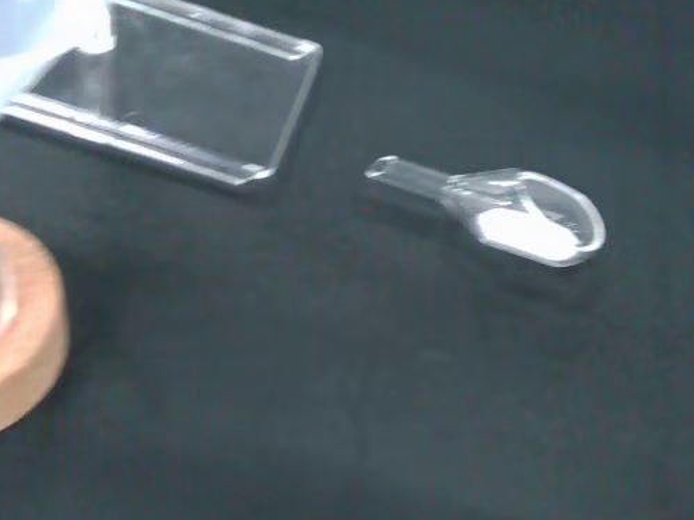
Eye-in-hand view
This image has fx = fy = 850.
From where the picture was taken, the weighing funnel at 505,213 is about 15.5 inches away.
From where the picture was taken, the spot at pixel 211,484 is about 11.6 inches away.
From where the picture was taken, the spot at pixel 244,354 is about 12.9 inches away.
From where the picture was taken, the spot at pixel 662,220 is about 16.2 inches away.
